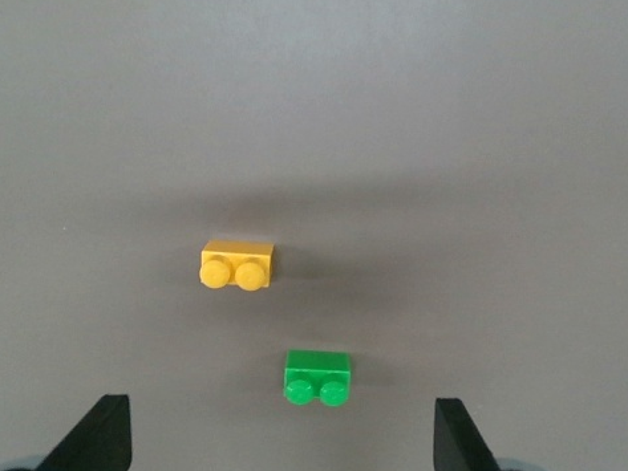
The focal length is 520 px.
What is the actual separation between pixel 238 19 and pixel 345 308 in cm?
29.2

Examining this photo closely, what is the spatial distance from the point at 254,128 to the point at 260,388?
26.9 centimetres

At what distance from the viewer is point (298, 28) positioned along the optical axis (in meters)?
0.447

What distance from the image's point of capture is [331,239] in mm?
501

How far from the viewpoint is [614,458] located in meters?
0.573

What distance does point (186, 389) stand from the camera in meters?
0.546

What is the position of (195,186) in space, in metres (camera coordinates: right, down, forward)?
(-0.111, -0.047, 0.486)

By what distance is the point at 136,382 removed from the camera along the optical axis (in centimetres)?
54.3

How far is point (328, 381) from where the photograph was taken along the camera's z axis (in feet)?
1.618

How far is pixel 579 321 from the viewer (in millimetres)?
527

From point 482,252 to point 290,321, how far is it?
203 mm

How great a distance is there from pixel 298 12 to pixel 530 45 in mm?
210

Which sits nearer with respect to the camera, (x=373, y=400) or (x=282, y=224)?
(x=282, y=224)

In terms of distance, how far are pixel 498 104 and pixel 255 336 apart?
32.6 cm

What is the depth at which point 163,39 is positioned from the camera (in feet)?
1.471

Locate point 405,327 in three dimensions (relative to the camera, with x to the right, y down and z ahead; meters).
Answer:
(0.093, 0.093, 0.527)

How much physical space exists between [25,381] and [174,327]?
17.2 cm

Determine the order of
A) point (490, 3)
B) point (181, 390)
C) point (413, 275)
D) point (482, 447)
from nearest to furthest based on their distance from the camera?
1. point (482, 447)
2. point (490, 3)
3. point (413, 275)
4. point (181, 390)

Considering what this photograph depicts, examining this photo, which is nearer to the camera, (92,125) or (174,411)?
(92,125)

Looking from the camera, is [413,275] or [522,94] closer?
[522,94]

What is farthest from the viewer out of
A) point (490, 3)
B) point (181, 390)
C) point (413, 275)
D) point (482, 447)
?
point (181, 390)

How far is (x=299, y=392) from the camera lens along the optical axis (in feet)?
1.602

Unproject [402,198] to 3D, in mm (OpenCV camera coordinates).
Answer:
(85, -36, 490)
